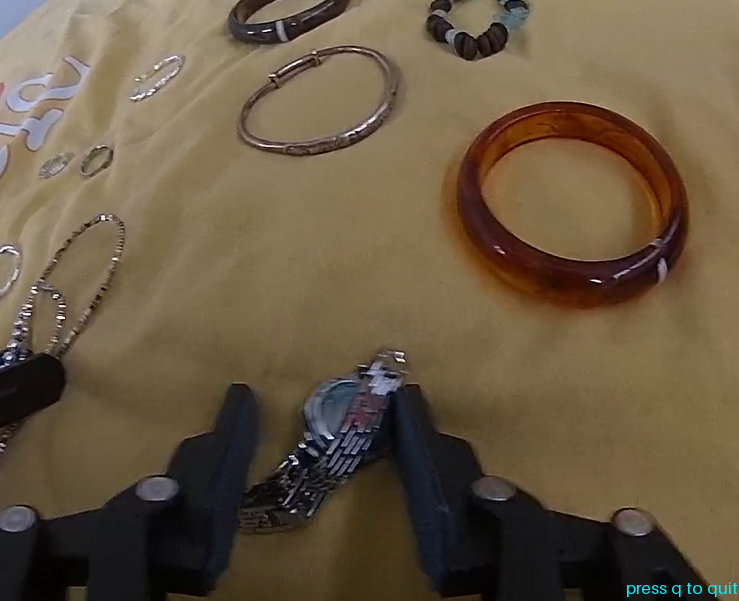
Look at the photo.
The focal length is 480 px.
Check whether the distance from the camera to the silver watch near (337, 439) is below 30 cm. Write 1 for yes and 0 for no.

1

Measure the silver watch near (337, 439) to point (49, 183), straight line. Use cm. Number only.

20.4

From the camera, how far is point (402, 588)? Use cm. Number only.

8.9

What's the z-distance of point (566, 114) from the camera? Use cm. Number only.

14.5

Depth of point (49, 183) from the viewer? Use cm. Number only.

20.0

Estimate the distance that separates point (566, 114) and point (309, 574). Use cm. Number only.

15.6

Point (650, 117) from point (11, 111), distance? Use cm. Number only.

39.5

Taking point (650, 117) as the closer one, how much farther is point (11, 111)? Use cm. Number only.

12.4

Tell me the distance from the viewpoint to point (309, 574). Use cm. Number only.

9.2

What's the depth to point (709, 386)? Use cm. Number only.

9.3

